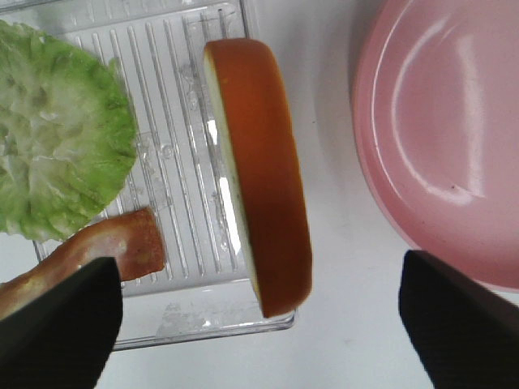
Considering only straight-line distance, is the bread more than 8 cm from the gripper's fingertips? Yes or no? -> No
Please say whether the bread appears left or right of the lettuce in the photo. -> Right
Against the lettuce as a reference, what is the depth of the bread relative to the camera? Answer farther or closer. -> Closer
